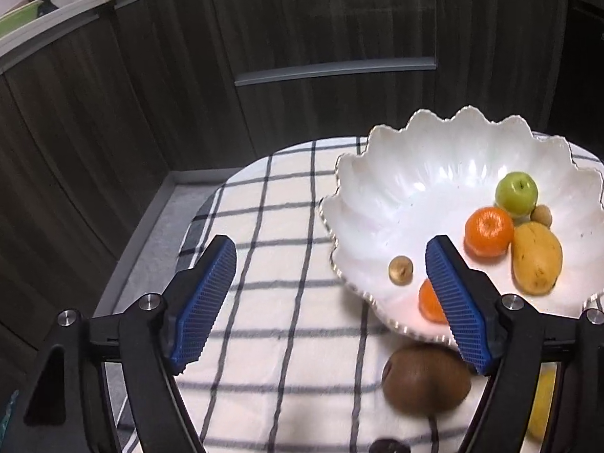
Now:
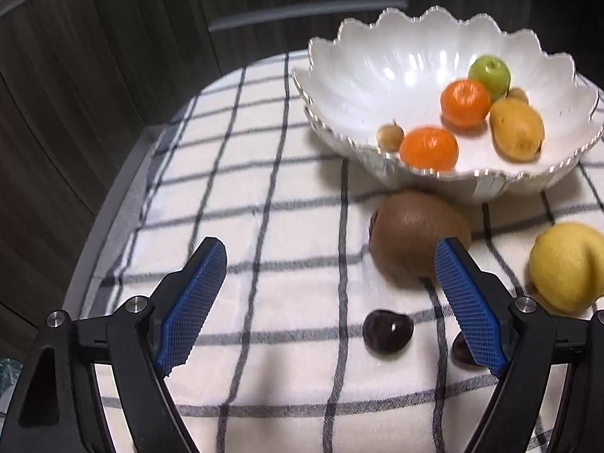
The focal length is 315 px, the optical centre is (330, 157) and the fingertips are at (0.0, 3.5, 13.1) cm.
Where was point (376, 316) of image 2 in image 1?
[381, 445]
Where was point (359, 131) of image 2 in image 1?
[382, 258]
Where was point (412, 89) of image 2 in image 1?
[439, 202]
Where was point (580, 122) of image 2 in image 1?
[600, 250]
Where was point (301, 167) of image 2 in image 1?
[324, 291]
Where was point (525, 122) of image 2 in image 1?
[544, 258]
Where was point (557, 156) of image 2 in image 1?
[572, 292]
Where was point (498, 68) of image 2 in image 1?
[526, 188]
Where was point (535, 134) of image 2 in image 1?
[552, 272]
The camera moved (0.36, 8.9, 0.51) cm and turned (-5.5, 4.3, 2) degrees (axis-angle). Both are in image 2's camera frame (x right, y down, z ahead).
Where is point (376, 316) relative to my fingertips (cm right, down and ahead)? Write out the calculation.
Match in image 1: (381, 445)
Lens distortion: too large to triangulate
Depth ~ 15.7 cm
Right of the camera ~ 2.5 cm
Down from the camera ~ 8.8 cm
From the fingertips = (right, down, depth) - fingertips = (2.5, 8.8, 15.7) - (0.0, 3.5, 13.1) = (2.5, 5.3, 2.6) cm
Would the fingertips close on that exact spot? no
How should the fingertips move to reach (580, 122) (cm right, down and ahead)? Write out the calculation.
Match in image 1: (600, 250)
Lens distortion: too large to triangulate
Depth ~ 21.3 cm
Right of the camera ~ 22.1 cm
Down from the camera ~ -3.1 cm
From the fingertips = (right, down, depth) - fingertips = (22.1, -3.1, 21.3) - (0.0, 3.5, 13.1) = (22.1, -6.6, 8.2) cm
Would the fingertips close on that exact spot? no
